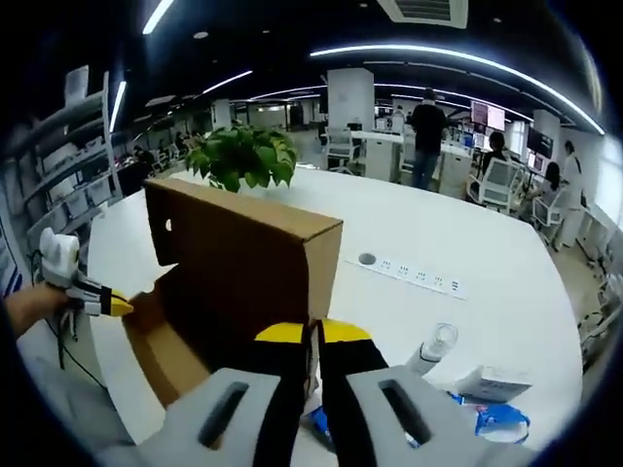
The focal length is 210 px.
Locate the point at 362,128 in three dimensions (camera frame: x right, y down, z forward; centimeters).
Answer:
(129.4, -260.2, 470.9)

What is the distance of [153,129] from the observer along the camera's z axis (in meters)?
4.288

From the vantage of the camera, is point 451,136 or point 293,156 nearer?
point 293,156

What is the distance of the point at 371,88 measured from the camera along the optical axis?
14.379 feet

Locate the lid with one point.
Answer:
[238,263]

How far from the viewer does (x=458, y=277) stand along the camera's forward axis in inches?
14.45

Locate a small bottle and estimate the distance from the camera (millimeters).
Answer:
(432, 348), 163 millimeters

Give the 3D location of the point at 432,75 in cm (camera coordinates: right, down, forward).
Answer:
(296.0, -380.7, 328.9)

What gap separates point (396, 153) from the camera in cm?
269.8

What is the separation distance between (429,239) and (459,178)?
243.6 cm

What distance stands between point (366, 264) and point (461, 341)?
26.3 cm

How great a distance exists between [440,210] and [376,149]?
2.408 metres

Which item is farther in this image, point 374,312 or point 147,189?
point 374,312

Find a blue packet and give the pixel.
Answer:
(486, 421)

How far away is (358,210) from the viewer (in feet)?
2.154

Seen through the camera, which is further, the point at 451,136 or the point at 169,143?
the point at 169,143

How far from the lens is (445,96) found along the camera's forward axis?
3.584 metres

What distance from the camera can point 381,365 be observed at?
63mm

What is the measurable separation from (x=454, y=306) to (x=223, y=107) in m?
6.765

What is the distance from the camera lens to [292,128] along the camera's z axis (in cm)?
544.8
